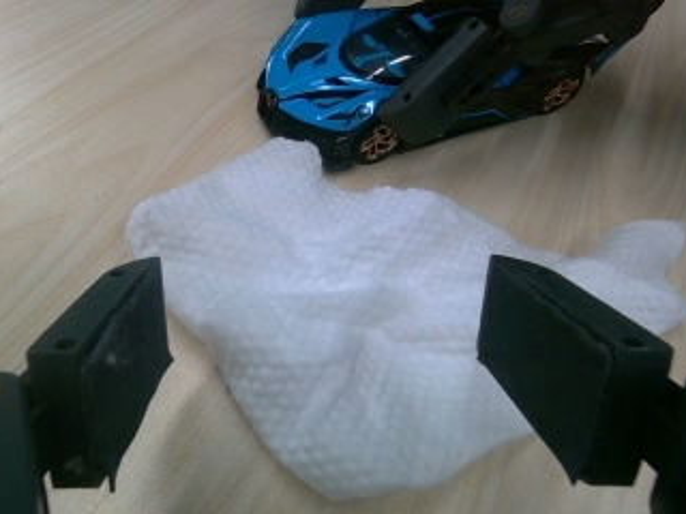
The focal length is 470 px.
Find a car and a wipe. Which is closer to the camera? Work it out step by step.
Car: pixel (350, 54), depth ≈ 17.9 cm
Wipe: pixel (324, 277), depth ≈ 13.6 cm
Comparison: 13.6 < 17.9
Closer to the camera: wipe
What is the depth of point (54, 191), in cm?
16.3
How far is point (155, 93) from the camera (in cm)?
19.6
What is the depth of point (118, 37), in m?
0.215
